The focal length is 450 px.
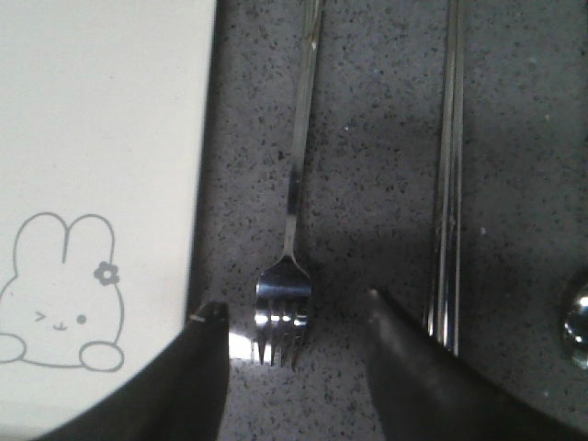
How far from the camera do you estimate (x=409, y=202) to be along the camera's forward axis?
0.22 m

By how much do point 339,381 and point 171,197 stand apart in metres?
0.12

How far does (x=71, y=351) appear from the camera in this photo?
213mm

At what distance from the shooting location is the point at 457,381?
0.248 feet

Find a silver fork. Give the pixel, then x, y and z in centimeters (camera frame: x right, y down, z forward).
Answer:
(290, 230), at (0.0, 1.0, 21.7)

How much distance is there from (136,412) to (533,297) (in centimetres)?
20.0

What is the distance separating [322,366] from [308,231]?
6.3 centimetres

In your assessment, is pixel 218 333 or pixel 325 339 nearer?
pixel 218 333

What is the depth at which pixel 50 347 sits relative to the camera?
0.699 feet

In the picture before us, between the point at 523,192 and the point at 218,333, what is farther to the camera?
the point at 523,192

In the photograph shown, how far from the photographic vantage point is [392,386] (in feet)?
0.26

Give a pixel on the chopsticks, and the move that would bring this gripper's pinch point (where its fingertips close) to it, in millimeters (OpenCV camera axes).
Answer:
(449, 183), offset (73, -45, 102)

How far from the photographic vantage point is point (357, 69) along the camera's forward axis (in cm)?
22.6

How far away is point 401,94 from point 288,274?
0.343 feet

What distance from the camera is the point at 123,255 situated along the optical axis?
0.22 m

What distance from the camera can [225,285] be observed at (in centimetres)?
21.6

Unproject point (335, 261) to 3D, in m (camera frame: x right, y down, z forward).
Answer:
(0.021, 0.025, 0.216)

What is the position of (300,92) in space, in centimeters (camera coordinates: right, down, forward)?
(0.5, -5.8, 22.2)
